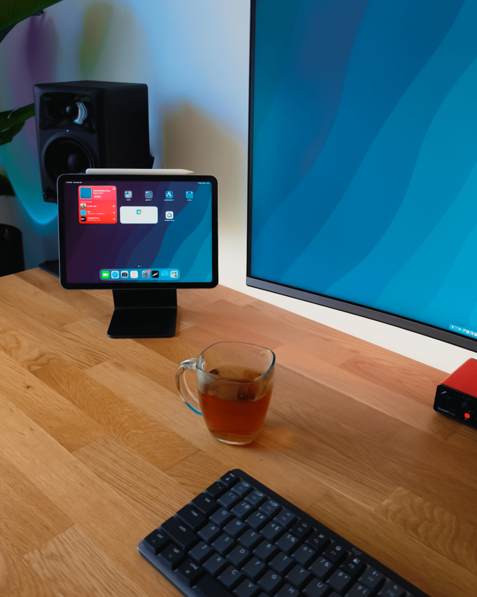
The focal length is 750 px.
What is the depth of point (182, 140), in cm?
137.0
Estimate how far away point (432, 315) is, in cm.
89.8
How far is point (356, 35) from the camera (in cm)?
86.2
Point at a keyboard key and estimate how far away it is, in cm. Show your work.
Position in the image: (179, 534)
Opposite edges: (165, 522), (193, 545)
Size in pixels = sqrt((193 - 165)^2 + (545 - 522)^2) = 36 px
Real size: about 3.7 cm
Distance = focal length * real size / size in pixels = 750 * 3.7 / 36 = 77.1 cm
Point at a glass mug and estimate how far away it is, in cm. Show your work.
Position in the image: (230, 388)
Opposite edges: (228, 342), (234, 443)
Size in pixels = sqrt((234 - 228)^2 + (443 - 342)^2) = 101 px
Real size: about 11.8 cm
Distance = focal length * real size / size in pixels = 750 * 11.8 / 101 = 87.6 cm
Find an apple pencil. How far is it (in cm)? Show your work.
Position in the image: (138, 171)
Opposite edges: (86, 170), (193, 172)
Size in pixels = sqrt((193 - 86)^2 + (172 - 170)^2) = 107 px
Real size: about 15.6 cm
Distance = focal length * real size / size in pixels = 750 * 15.6 / 107 = 109.3 cm
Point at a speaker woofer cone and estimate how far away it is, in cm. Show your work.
Position in the image: (66, 158)
Opposite edges: (44, 160), (90, 156)
Size in pixels = sqrt((90 - 44)^2 + (160 - 156)^2) = 46 px
Real size: about 8.1 cm
Distance = focal length * real size / size in pixels = 750 * 8.1 / 46 = 132.1 cm
